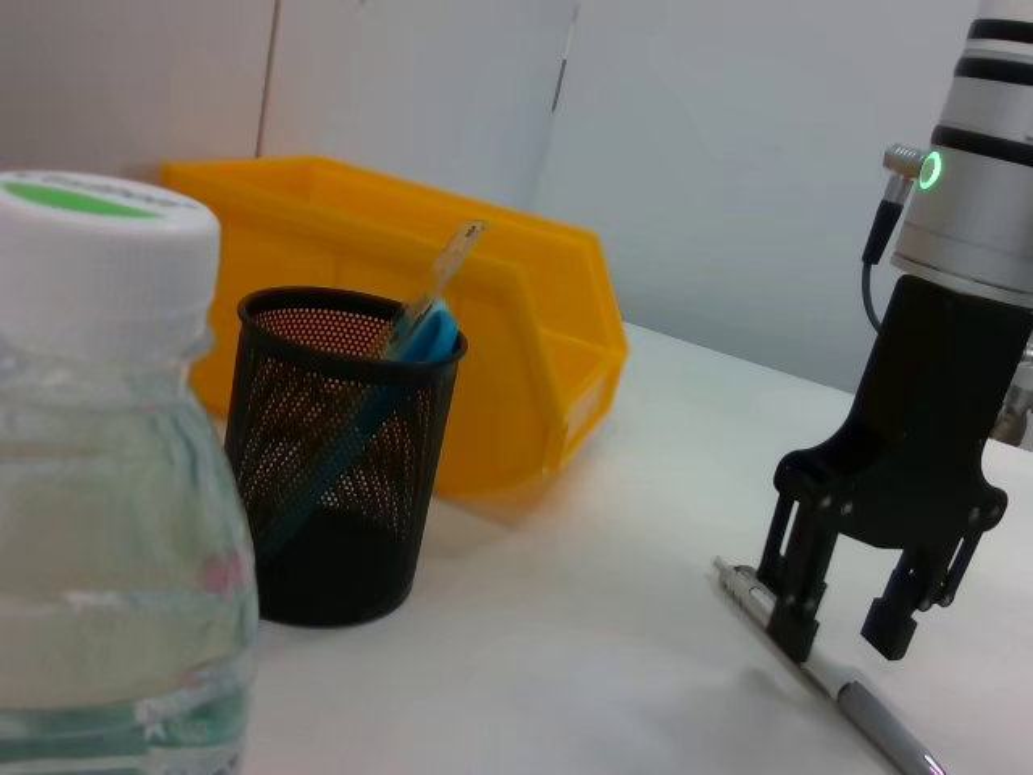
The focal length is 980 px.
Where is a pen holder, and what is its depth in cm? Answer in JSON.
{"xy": [334, 431], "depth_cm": 32.9}
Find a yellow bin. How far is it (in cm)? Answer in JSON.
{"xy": [307, 222], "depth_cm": 45.3}
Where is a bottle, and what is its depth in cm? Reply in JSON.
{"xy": [149, 533], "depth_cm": 13.9}
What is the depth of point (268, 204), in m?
0.456
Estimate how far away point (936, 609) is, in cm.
47.8
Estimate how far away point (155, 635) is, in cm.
14.2
